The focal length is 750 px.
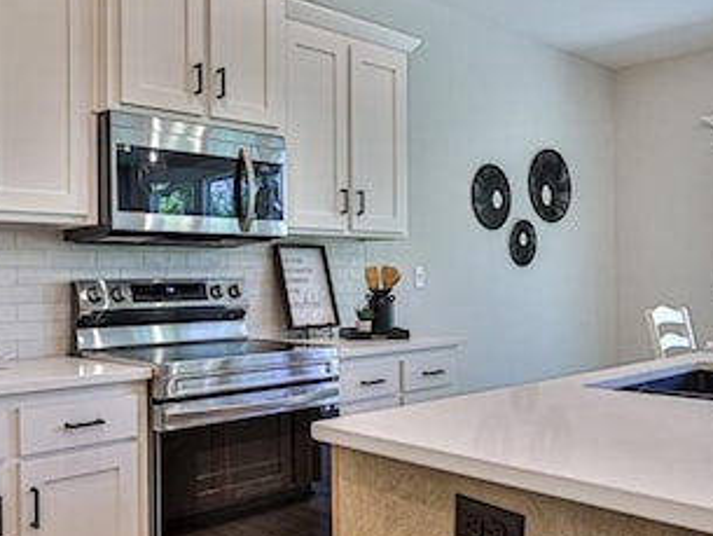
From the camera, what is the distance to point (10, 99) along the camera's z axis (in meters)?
2.28

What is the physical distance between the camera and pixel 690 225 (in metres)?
5.27

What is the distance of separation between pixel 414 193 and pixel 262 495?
201 cm

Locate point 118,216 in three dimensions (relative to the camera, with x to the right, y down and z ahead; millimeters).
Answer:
(-793, -170, 2457)

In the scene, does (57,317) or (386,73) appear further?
(386,73)

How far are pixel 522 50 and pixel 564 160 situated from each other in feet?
2.63

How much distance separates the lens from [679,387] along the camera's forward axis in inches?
80.5

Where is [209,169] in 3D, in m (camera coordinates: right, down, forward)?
(-0.54, -0.36, 2.73)

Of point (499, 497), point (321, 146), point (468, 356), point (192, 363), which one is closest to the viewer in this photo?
point (499, 497)

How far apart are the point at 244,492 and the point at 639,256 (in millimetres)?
3946

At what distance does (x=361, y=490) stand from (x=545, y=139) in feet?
13.5

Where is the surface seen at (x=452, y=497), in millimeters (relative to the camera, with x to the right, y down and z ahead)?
(147, 357, 1173)

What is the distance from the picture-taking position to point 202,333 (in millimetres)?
3016

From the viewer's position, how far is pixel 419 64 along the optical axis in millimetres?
4157

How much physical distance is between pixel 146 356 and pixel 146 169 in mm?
646

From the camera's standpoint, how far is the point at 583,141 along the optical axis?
17.7 feet

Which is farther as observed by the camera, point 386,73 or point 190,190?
point 386,73

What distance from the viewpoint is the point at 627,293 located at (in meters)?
5.58

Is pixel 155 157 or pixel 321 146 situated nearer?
pixel 155 157

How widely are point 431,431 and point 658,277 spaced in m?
4.64

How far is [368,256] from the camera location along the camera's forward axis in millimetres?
3850

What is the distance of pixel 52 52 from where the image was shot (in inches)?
93.8

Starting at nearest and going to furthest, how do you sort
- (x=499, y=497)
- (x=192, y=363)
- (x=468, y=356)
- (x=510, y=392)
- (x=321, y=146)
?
1. (x=499, y=497)
2. (x=510, y=392)
3. (x=192, y=363)
4. (x=321, y=146)
5. (x=468, y=356)
